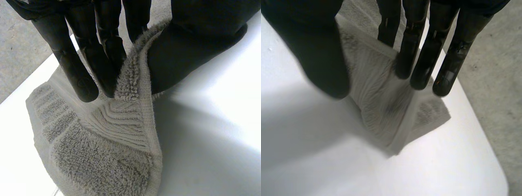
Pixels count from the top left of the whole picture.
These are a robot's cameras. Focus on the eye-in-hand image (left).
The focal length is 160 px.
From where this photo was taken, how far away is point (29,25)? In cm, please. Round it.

about 57cm

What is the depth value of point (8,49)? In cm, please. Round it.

about 55cm

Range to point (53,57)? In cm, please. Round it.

about 59cm

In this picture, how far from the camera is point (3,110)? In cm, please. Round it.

about 50cm

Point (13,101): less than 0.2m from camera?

no

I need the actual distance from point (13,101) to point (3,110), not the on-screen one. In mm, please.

about 38mm

